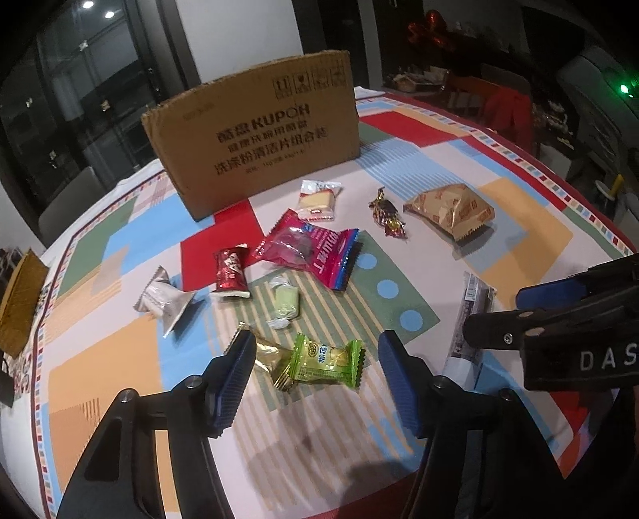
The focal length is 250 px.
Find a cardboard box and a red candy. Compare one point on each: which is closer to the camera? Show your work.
Cardboard box: pixel (251, 130), depth ~ 22.0 cm
Red candy: pixel (296, 244), depth ~ 18.7 cm
Comparison: 18.7 < 22.0
Closer to the camera: red candy
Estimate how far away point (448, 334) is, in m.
0.149
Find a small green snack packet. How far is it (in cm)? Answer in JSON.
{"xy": [314, 361], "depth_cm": 14.5}
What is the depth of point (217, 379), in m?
0.071
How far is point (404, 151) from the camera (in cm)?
30.1
